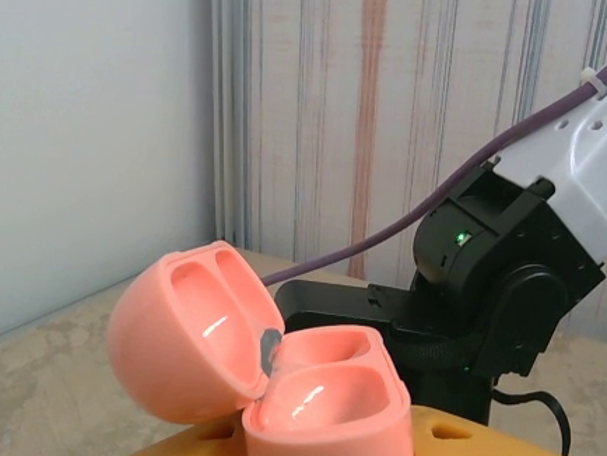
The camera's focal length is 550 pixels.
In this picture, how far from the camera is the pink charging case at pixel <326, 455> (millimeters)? 58 millimeters
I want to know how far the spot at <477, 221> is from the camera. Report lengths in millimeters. 263 millimeters
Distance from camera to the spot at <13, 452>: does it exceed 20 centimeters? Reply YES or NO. YES
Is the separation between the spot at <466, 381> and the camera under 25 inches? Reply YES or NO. YES
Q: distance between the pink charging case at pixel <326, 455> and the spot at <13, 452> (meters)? 0.506 meters
